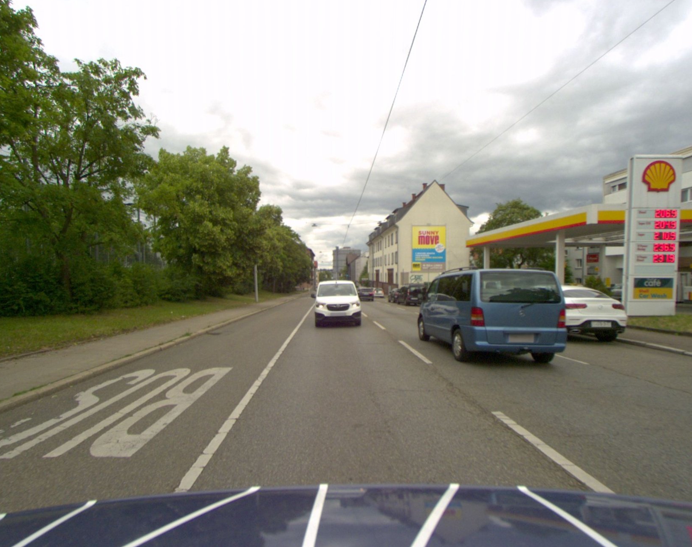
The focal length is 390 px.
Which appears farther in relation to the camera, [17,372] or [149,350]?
[149,350]

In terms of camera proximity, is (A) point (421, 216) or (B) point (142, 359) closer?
(B) point (142, 359)

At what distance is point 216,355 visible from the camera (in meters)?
9.51

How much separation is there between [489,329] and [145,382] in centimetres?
618

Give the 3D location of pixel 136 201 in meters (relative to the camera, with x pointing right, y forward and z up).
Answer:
(-10.08, 18.12, 3.41)

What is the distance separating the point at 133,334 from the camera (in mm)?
12313

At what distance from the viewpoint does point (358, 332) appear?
1442 cm

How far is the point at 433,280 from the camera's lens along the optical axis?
57411 mm

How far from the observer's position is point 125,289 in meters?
17.2

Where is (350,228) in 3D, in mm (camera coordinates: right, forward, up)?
(267, 35853, 4117)

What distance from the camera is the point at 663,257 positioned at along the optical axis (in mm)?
14681

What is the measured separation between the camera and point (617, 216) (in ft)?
61.6

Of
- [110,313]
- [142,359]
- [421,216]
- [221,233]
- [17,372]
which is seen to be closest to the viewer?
[17,372]

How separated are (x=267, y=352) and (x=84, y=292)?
8.58 metres

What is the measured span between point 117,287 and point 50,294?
2.17m

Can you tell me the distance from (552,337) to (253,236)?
23.3 meters

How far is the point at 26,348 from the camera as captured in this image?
8525 mm

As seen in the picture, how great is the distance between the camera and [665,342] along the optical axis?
11.8 metres

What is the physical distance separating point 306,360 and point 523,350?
4.57m

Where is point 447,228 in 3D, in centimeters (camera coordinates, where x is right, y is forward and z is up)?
(1447, 5738, 647)

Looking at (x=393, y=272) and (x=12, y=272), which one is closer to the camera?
(x=12, y=272)

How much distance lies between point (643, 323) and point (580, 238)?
13904mm

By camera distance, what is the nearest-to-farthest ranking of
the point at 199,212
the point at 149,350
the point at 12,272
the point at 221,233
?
the point at 149,350
the point at 12,272
the point at 199,212
the point at 221,233
